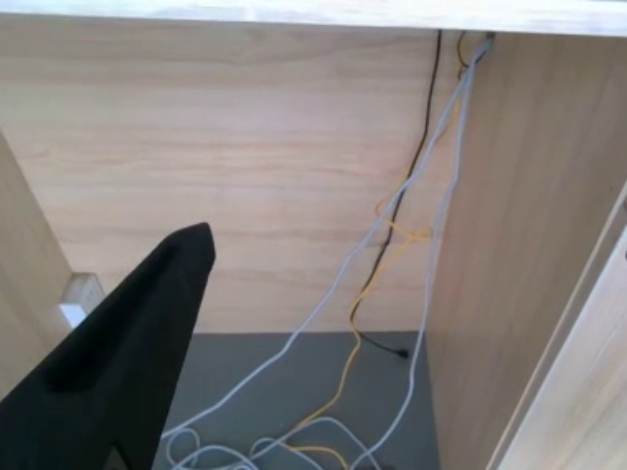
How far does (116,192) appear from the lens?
1.038 metres

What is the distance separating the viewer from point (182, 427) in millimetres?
1160

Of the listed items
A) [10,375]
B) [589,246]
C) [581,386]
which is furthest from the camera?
[10,375]

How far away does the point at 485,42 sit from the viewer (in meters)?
0.753

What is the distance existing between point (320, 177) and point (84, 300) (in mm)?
535

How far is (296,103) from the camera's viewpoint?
2.925ft

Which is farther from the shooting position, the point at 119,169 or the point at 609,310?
the point at 119,169

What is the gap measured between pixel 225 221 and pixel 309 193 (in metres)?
0.175

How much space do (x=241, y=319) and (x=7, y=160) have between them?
1.776 feet

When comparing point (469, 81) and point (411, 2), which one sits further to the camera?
point (469, 81)

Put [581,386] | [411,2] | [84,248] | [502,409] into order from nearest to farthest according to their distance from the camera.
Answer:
[411,2]
[581,386]
[502,409]
[84,248]

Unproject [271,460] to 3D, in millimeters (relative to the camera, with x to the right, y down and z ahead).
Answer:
(-79, 448, 1094)

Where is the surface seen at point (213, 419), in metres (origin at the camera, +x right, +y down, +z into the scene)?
(-0.201, 0.384, 1.162)

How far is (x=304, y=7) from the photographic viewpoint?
11.08 inches

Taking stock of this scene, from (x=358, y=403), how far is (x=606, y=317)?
774mm

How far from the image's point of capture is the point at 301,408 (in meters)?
1.159

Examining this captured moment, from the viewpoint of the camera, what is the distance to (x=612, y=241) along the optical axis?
0.395 metres

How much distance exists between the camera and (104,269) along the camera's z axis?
1.179m

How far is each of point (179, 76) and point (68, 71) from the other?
6.28 inches

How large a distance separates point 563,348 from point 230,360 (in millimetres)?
883

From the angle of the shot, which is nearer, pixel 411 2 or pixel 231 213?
pixel 411 2

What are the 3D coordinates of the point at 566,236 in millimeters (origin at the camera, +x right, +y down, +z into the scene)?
(228, 2, 473)

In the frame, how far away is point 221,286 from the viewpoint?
3.939 feet
